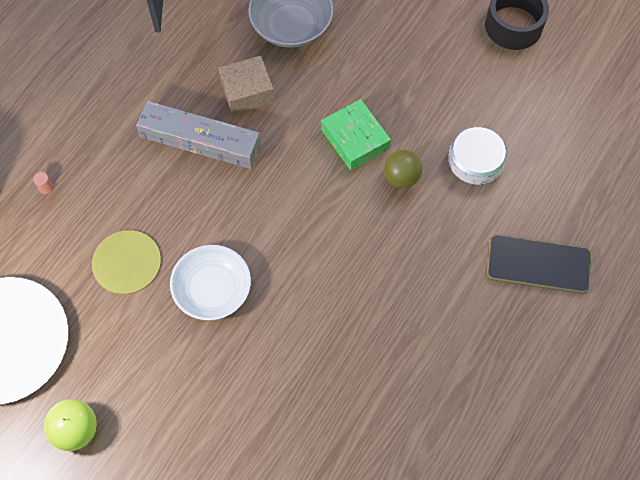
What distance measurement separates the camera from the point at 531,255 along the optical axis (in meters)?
1.326

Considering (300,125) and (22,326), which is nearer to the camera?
(22,326)

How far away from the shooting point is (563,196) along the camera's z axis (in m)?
1.373

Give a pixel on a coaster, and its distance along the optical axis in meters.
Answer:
[126, 262], 1.325 meters

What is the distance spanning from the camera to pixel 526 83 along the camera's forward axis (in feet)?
4.769

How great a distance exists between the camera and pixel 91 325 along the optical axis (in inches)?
50.83

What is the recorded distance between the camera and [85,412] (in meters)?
1.190

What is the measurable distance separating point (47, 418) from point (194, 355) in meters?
0.210

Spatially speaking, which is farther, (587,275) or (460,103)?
(460,103)

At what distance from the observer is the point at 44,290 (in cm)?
128.7

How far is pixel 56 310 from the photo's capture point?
1279mm

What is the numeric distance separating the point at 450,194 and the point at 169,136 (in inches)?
16.94

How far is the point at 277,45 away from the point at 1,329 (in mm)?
600

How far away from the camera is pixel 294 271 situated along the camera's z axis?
132.4 cm

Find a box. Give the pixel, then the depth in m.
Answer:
(199, 134), 1.373 m

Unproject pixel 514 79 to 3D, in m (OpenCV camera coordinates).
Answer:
(0.309, -0.255, 1.457)

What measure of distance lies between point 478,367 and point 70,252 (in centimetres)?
60.7

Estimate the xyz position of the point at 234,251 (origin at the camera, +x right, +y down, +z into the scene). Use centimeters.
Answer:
(-12.2, 1.6, 131.0)

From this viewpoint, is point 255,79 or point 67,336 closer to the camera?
point 67,336
